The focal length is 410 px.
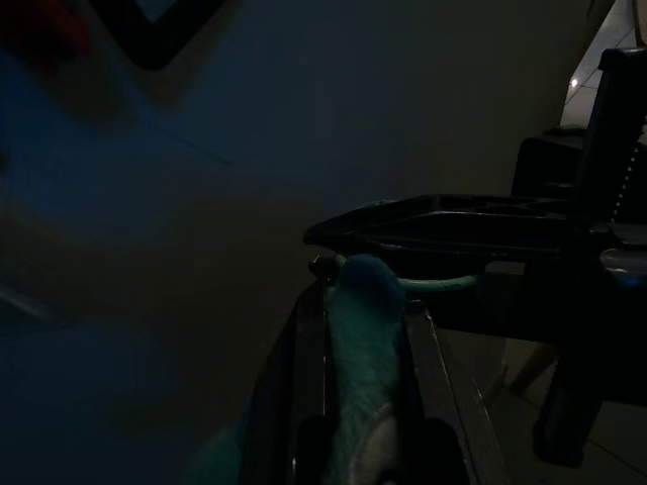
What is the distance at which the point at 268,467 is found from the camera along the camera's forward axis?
0.060 meters

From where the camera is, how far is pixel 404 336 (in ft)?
0.268

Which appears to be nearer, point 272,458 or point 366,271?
point 272,458

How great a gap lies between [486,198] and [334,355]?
73mm

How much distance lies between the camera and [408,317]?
0.278 feet

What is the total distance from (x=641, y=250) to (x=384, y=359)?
0.068 m

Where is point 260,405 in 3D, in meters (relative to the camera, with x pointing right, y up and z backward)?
(-0.011, -0.029, -0.071)

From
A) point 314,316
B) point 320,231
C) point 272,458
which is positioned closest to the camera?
point 272,458

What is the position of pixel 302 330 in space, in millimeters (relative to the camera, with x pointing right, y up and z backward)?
(-4, -18, -82)

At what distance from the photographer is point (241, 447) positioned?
0.073 m

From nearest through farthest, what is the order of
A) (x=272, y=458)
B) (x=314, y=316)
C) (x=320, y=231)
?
(x=272, y=458) → (x=314, y=316) → (x=320, y=231)

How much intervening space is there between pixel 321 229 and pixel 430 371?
0.060m

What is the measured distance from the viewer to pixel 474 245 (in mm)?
105

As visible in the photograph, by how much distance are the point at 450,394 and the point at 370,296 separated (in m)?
0.026

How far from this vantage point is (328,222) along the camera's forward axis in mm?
128

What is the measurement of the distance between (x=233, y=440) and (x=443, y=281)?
6.3 centimetres

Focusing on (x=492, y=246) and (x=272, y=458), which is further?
(x=492, y=246)

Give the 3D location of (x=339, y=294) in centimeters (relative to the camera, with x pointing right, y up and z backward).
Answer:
(0.4, -1.2, -9.0)

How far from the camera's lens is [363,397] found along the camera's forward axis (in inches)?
2.81

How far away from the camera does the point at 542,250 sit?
0.103 meters

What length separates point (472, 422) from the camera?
67 millimetres

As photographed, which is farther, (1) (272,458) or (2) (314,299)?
(2) (314,299)
